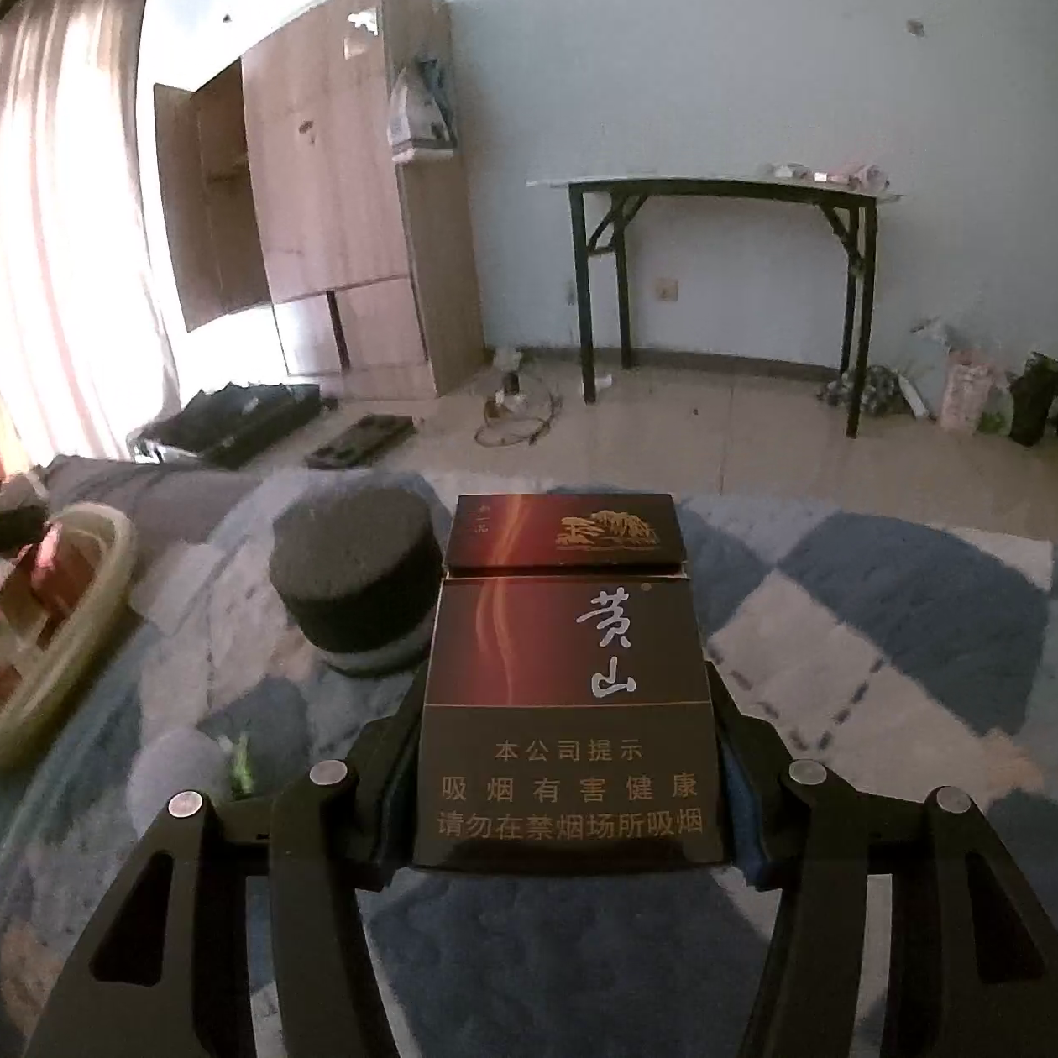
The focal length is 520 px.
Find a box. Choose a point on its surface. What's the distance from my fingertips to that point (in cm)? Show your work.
Where the fingertips would meet: at (569, 671), depth: about 12.9 cm
Box: at (567, 730), depth: about 8.4 cm
Ahead = object depth - fingertip depth = 8.4 - 12.9 = -4.5 cm
Right of the fingertips: about -0.1 cm
Down from the fingertips: about -0.2 cm
Total distance = sqrt(ahead^2 + right^2 + down^2) = sqrt((-4.5)^2 + (-0.1)^2 + (-0.2)^2) = 4.5 cm
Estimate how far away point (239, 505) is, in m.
0.304
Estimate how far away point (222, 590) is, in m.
0.240
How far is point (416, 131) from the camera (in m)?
1.103
